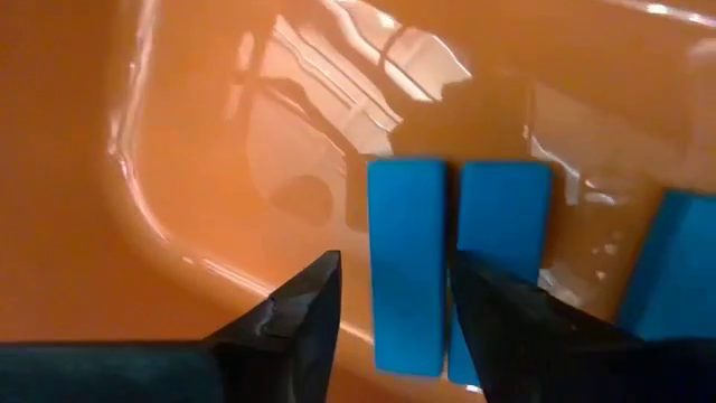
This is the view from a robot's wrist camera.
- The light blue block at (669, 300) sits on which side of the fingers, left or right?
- Right
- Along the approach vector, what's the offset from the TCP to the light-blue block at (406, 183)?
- 1.0 cm
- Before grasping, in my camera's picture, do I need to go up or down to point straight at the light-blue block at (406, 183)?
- Up
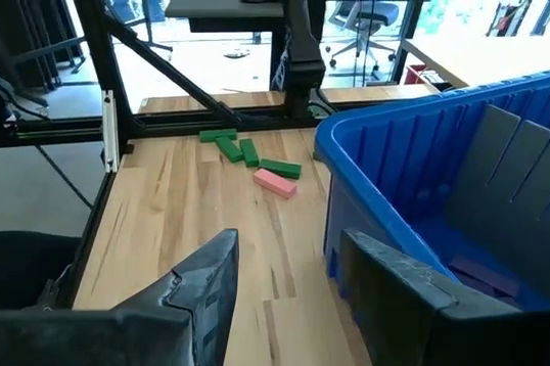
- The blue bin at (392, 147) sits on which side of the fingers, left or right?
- Right
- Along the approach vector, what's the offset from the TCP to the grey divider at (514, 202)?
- 26.2 cm
